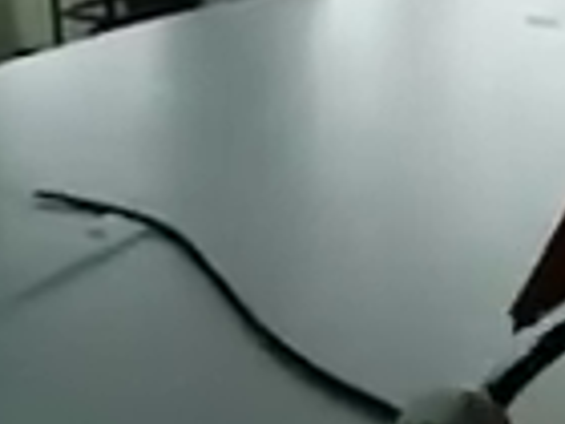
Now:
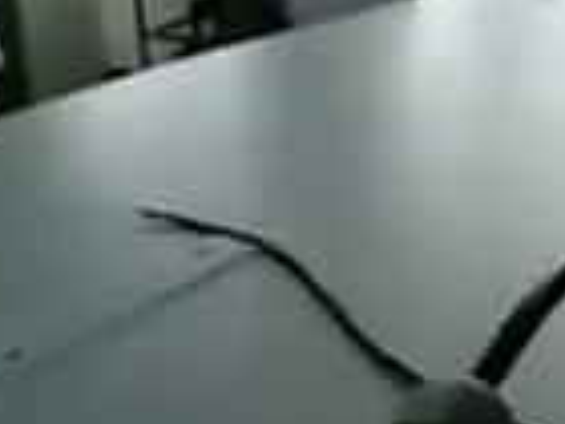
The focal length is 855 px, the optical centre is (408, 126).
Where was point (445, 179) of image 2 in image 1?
[352, 158]
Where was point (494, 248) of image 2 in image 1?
[400, 231]
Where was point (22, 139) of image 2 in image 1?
out of view
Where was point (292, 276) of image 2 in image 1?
[186, 257]
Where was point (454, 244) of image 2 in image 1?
[357, 226]
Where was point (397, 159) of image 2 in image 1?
[303, 138]
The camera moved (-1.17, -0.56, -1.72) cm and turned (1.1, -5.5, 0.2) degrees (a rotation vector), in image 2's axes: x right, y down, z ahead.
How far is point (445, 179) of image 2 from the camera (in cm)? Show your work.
Match in image 1: (352, 158)
Lens distortion: small
With the camera's turn undone = (352, 158) rotated by (-1.1, 5.5, -0.2) degrees = (434, 174)
Disparity in x = 434 - 445 = -11 px
Pixels from centre = 434 - 408 = 26 px
Depth = (focal length * move right - pixels from centre * move ahead) / disparity = (855 * (-1.17) - 26 * (-1.72)) / (-11) = (-1000.35 - (-44.72)) / (-11) = -955.63 / (-11) = 86.9 cm
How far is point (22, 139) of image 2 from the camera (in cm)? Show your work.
Match in image 1: out of view, so can't triangulate
Depth by eye: about 103.8 cm
